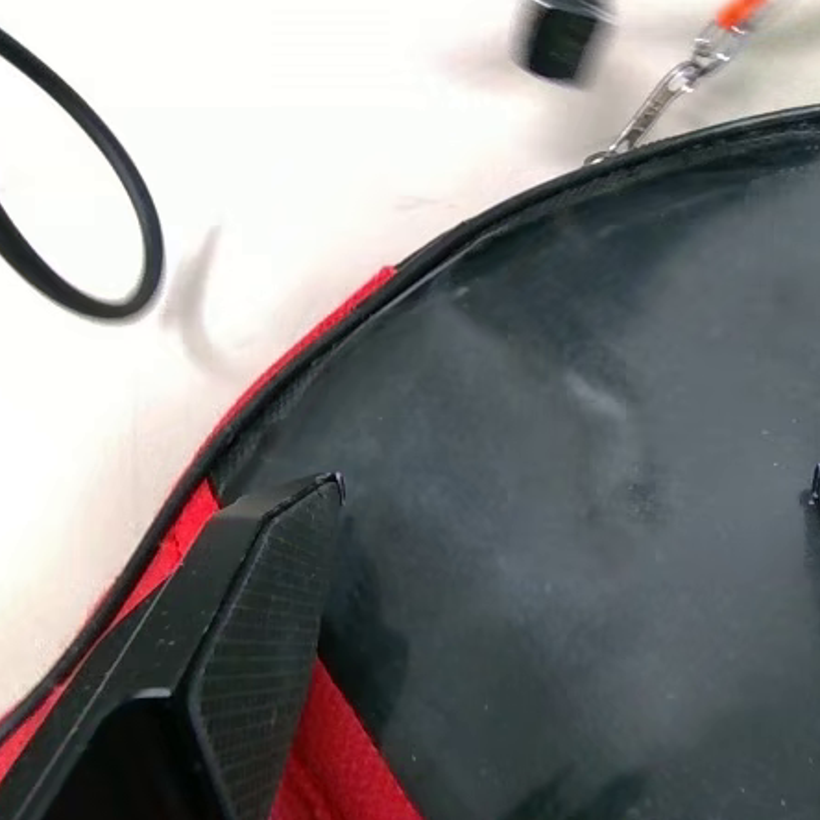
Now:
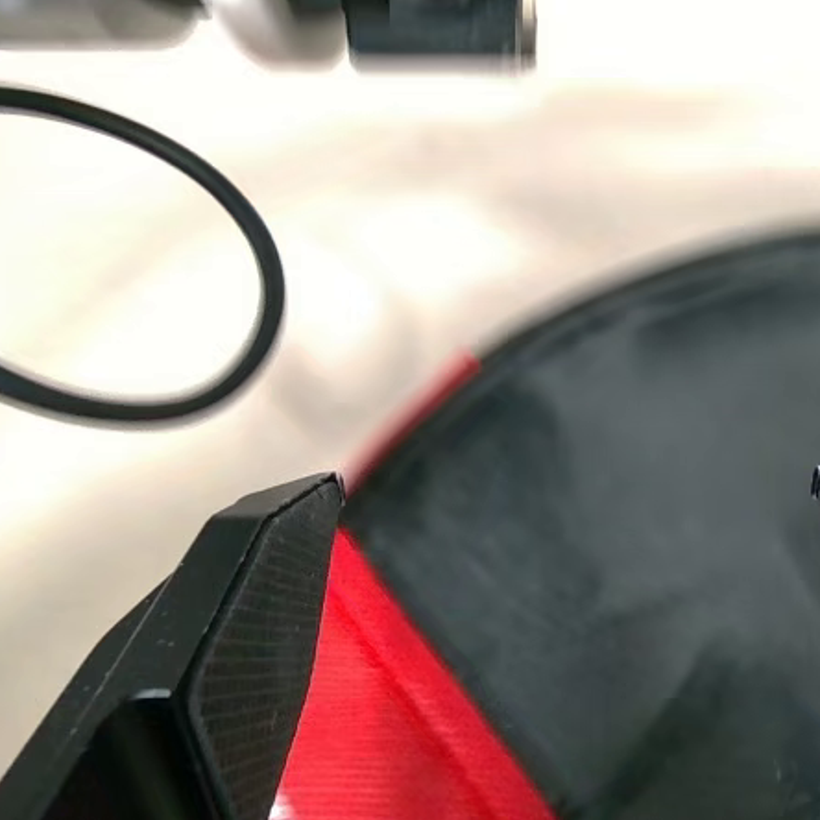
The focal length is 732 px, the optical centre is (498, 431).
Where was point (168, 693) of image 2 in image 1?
on the gripper
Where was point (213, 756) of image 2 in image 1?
on the gripper
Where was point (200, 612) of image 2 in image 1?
on the gripper
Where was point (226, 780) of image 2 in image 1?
on the gripper
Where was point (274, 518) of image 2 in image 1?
on the gripper
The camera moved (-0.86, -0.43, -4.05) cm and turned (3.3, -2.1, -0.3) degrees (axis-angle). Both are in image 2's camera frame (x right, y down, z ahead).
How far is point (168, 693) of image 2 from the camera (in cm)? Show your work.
Match in image 1: it moves with the camera, so can't triangulate
Depth ≈ 5.9 cm
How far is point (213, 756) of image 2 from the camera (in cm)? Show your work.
Match in image 1: it moves with the camera, so can't triangulate
Depth ≈ 6.3 cm
